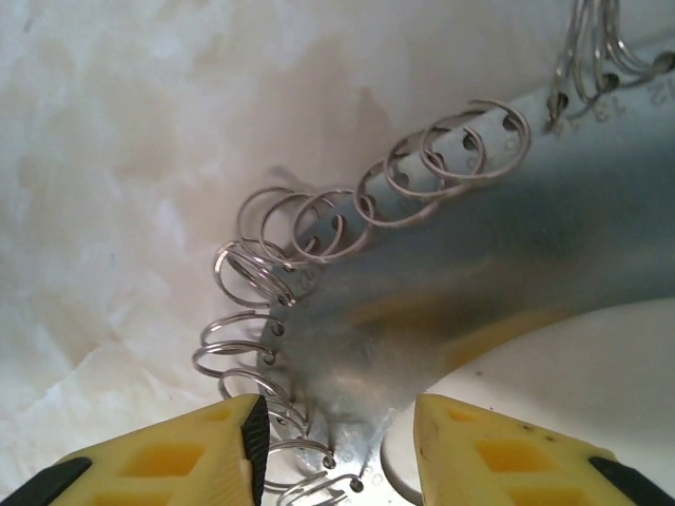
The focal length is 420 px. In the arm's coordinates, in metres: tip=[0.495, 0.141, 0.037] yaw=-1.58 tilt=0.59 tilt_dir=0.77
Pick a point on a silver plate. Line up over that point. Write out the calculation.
Silver plate: pixel (571, 237)
Going straight down, the gripper lands at: (375, 381)
Gap right in the picture: about 0.047 m
Gap up in the picture: about 0.039 m
Picture right, in the arm's axes = (cos(yaw), sin(yaw)) = (cos(-1.58), sin(-1.58)) = (-0.009, -1.000)
Picture up, in the arm's axes = (-sin(yaw), cos(yaw)) = (1.000, -0.009)
Move = gap right * picture right + gap up * picture up = 0.047 * (-0.009, -1.000) + 0.039 * (1.000, -0.009) = (0.039, -0.047) m
Target = tip + move = (0.495, 0.141) + (0.039, -0.047) = (0.534, 0.094) m
Distance to move = sqrt(0.039^2 + (-0.047)^2) = 0.061 m
Lined up before moving (within 0.02 m)? 0.061 >= 0.02, so no
